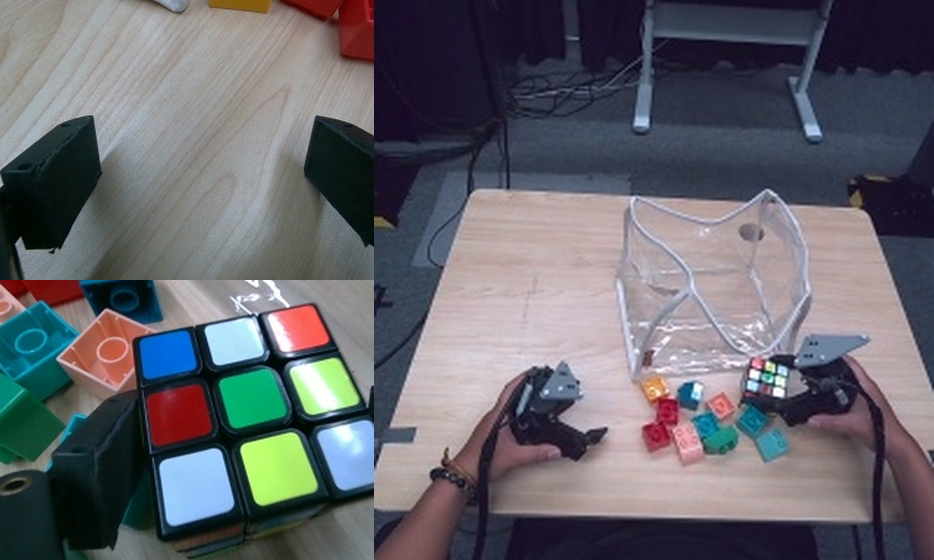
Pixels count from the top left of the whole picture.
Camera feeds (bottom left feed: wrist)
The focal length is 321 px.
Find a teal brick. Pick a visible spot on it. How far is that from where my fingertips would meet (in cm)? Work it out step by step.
Where the fingertips would meet: at (255, 403), depth ~ 11.2 cm
Teal brick: at (29, 355), depth ~ 13.4 cm
Forward = object depth - fingertip depth = 13.4 - 11.2 = 2.2 cm
Right of the fingertips ~ -9.3 cm
Down from the fingertips ~ -1.9 cm
Distance = sqrt(forward**2 + right**2 + down**2) = sqrt(2.2**2 + (-9.3)**2 + (-1.9)**2) = 9.7 cm
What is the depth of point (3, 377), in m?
0.11
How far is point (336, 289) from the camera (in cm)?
18.0
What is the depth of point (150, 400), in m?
0.08
